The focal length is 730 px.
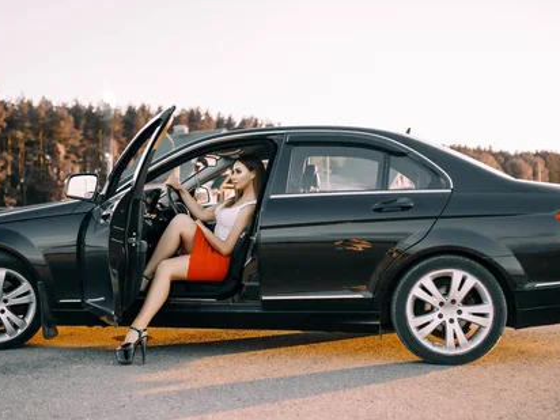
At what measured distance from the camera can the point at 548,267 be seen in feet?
16.8

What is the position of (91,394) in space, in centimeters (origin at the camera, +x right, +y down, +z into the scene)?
(-114, 112, 441)

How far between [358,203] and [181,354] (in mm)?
1815

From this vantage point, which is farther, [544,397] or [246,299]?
[246,299]

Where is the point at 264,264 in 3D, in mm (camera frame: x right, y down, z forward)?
(-112, 385, 5204)

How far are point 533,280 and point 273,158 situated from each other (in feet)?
6.56

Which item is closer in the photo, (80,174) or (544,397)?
(544,397)

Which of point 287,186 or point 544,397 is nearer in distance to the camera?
point 544,397

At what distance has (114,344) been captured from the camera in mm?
6046

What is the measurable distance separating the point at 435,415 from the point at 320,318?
1358 millimetres

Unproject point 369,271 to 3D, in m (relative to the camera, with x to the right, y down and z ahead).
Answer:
(0.62, 0.43, 5.16)

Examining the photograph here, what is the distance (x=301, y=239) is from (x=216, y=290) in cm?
82

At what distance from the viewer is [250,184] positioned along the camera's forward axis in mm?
5716

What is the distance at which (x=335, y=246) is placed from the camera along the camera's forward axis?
5.17 m

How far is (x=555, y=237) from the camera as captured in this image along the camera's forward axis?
5134mm

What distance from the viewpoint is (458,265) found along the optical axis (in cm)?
514

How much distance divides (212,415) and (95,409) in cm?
67

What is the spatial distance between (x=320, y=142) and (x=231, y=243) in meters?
1.01

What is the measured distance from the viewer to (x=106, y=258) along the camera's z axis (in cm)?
533

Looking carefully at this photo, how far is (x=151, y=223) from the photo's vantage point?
5838 millimetres

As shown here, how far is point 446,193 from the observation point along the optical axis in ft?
17.2
